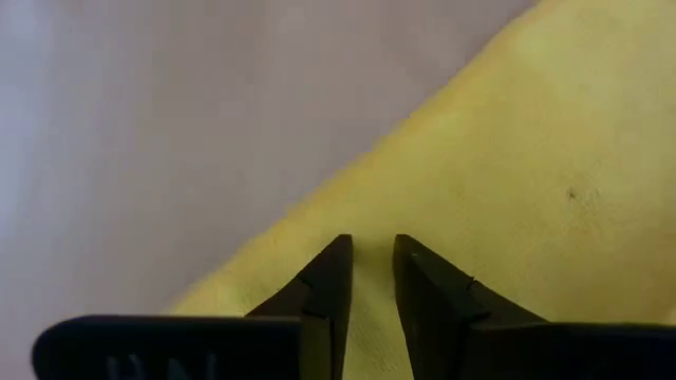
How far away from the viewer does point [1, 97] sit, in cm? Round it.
Approx. 15 cm.
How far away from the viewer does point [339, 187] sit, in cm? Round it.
Approx. 12 cm.
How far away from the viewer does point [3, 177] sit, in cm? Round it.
Approx. 14 cm.
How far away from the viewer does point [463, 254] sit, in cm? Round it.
Approx. 10 cm.
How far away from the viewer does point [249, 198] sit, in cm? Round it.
Approx. 12 cm.
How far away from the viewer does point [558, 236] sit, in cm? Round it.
Approx. 10 cm.
